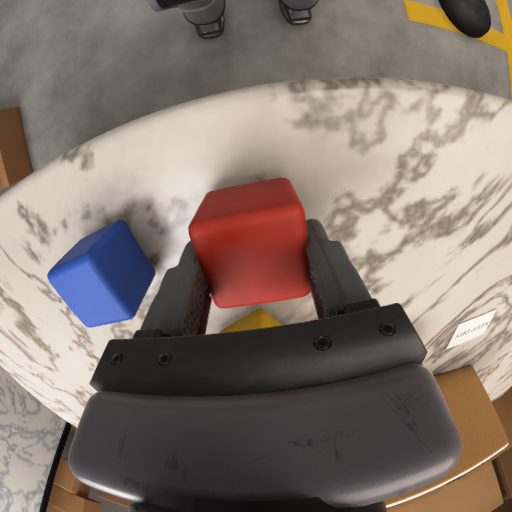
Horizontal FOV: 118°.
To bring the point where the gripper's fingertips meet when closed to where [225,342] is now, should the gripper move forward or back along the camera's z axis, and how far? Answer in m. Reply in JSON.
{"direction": "back", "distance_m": 0.088}

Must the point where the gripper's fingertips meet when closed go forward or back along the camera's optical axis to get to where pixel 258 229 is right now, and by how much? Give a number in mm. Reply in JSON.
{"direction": "back", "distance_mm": 35}

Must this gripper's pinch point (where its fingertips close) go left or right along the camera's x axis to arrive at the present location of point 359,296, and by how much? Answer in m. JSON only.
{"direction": "right", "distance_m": 0.037}

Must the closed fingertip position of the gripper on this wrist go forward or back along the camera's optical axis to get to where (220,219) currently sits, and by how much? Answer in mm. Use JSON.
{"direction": "back", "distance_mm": 35}

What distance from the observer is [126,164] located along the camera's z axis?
0.158 meters

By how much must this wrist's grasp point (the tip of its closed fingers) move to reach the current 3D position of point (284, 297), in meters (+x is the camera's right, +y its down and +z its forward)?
(0.017, 0.028, -0.012)

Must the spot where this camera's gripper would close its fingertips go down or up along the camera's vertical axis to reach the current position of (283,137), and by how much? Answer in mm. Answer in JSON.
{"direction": "up", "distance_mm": 74}

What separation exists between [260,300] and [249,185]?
72mm

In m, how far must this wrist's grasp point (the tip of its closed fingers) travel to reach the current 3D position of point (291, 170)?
0.061

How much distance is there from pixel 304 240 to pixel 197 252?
5.5 cm

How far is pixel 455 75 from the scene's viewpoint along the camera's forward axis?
0.604 meters

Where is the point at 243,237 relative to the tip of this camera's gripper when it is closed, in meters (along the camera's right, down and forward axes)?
(-0.006, -0.005, -0.033)

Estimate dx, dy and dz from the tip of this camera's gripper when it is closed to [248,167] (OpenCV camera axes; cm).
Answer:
(-0.5, -5.6, 1.0)

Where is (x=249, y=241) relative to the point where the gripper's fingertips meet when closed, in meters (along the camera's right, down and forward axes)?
(-0.003, -0.003, -0.031)

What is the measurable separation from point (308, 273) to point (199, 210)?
0.069 meters

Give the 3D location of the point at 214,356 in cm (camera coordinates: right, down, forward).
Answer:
(-1.1, 2.6, 6.1)

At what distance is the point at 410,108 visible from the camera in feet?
0.441

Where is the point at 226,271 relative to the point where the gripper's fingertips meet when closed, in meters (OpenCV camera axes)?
(-0.015, 0.013, -0.022)

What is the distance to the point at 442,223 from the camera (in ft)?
0.601

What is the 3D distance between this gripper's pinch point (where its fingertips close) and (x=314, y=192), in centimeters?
6.2
